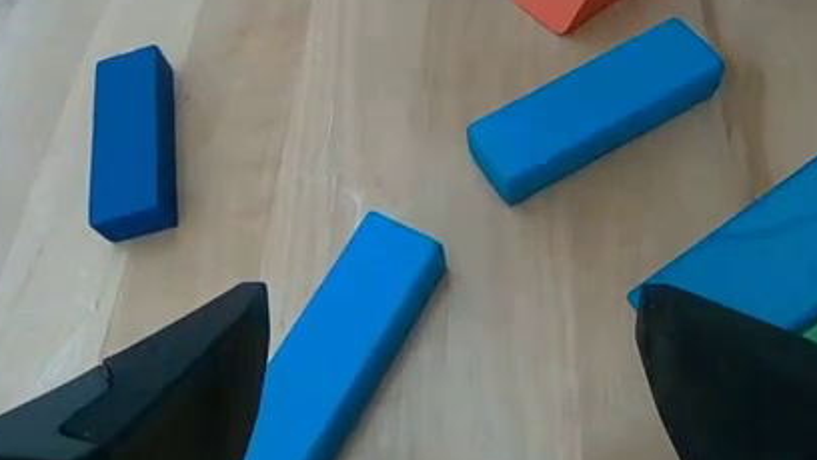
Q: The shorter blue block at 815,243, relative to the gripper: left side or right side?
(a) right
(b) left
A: a
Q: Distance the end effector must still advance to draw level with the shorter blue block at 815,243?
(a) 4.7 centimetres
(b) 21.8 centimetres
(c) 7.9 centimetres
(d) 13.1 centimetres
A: a
